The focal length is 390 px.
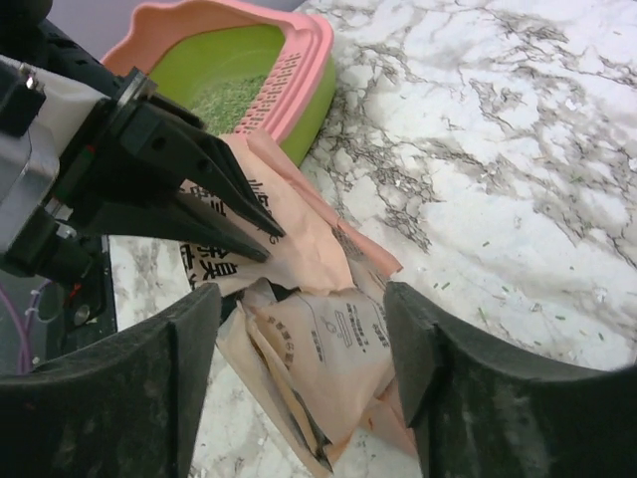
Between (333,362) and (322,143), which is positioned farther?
(322,143)

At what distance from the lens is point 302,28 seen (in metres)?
0.460

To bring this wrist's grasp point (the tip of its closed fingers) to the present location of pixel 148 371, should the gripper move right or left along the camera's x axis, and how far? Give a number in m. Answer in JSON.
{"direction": "left", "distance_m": 0.030}

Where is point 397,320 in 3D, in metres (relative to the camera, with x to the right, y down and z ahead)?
(0.026, 0.026, 0.130)

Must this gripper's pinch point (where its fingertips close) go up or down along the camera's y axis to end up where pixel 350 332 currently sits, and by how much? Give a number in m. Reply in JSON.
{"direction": "down", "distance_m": 0.038}

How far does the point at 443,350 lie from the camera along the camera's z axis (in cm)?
8.6

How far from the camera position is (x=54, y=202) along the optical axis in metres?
0.183

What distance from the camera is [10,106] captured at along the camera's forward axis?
0.122 m

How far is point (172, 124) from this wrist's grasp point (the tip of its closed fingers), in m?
0.107

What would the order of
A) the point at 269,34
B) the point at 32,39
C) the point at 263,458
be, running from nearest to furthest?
the point at 32,39 < the point at 263,458 < the point at 269,34

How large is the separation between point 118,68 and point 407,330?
64.7cm

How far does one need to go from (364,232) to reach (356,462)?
21.3 cm

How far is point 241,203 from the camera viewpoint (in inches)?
9.23

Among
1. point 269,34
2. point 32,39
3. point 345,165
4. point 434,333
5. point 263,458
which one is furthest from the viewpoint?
point 269,34

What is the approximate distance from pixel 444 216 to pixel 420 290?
0.078 metres

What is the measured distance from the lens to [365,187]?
440 millimetres

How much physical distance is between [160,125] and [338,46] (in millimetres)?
486

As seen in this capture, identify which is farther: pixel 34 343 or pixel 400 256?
pixel 34 343

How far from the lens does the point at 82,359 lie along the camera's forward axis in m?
0.076

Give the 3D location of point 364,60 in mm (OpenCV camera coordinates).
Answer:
(62, -252, 545)

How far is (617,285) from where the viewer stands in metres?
0.292

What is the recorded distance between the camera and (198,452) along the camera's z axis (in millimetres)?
380

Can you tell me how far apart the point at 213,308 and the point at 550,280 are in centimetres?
28.4

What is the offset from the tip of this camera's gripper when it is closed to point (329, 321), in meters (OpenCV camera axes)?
(0.013, 0.031, 0.092)

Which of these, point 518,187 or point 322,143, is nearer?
point 518,187

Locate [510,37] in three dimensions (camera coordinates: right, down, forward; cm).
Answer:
(22.0, -23.6, 45.0)

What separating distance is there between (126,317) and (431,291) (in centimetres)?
39.7
